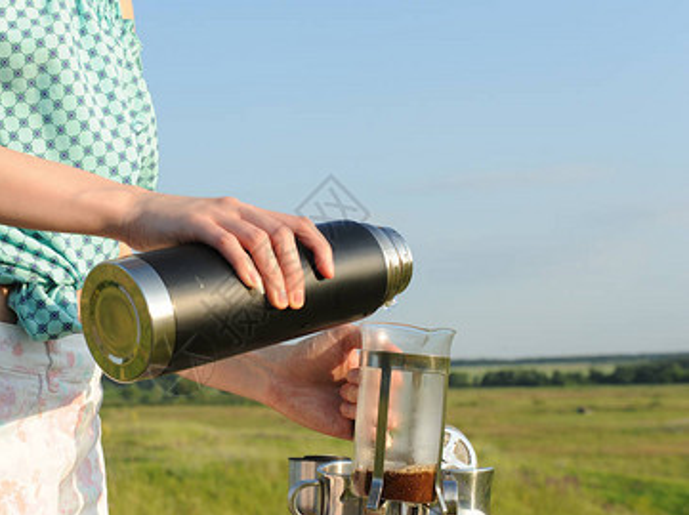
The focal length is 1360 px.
Quick question, how long is the glass carafe? Roughly is fine. 136 mm
I'm about to grab the black thermos flask. How wide is it? Roughly is fine. 68 mm
Work out which of the stainless steel mug at 348,510 and the black thermos flask is closer to the camera. The black thermos flask
Determine the physical width of the glass carafe. Roughly is fine. 68 mm
